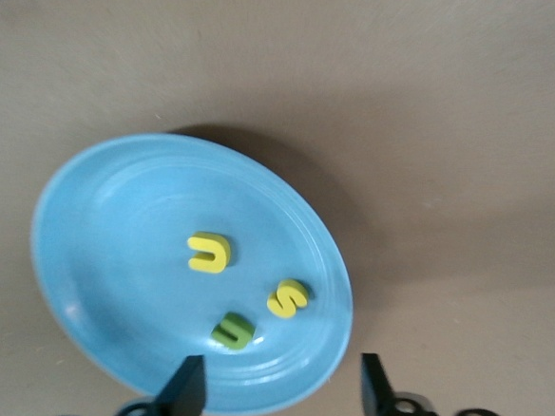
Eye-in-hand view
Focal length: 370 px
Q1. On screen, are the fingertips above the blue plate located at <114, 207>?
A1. No

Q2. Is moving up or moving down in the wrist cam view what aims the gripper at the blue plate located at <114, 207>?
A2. Up

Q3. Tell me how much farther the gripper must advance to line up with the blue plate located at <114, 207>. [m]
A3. 0.063 m

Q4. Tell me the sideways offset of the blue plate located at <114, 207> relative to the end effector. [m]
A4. 0.106 m left

